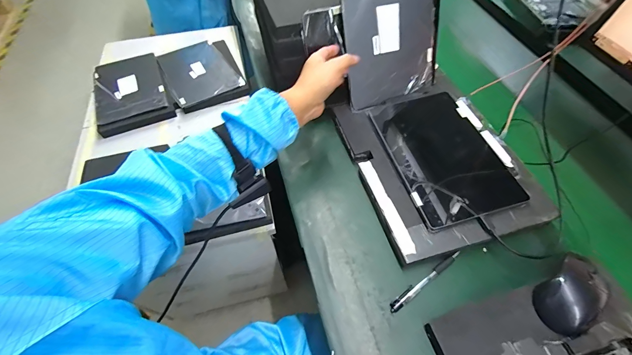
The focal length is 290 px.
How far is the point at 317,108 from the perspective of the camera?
44.7cm

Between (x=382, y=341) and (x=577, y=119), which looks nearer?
(x=382, y=341)

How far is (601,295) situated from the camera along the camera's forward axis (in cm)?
35.2

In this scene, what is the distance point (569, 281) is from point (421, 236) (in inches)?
7.08

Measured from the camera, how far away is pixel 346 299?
410 millimetres

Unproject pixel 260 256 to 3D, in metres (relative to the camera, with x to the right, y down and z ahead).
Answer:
(-0.137, 0.194, 0.718)

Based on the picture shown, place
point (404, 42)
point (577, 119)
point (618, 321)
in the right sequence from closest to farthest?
1. point (618, 321)
2. point (404, 42)
3. point (577, 119)

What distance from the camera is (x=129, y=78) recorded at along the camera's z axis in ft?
2.572

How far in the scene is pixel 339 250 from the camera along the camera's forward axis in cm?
44.8

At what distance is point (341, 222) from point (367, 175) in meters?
0.091

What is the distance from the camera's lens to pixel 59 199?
0.909 feet

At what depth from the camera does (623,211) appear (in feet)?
1.955

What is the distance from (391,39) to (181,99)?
20.77 inches

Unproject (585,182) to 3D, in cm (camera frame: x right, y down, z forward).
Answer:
(59.4, 1.0, 64.5)

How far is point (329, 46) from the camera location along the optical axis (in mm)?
509

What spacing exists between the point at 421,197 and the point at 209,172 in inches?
12.36

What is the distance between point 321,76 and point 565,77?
75.8 centimetres

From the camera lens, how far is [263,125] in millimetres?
399

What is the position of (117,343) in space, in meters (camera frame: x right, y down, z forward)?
(-0.152, 0.127, 0.223)

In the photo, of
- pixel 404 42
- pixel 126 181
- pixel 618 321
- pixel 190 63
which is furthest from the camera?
pixel 190 63

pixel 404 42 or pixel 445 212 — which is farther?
pixel 404 42

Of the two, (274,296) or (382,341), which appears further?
(274,296)

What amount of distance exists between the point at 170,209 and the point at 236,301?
75.7 cm
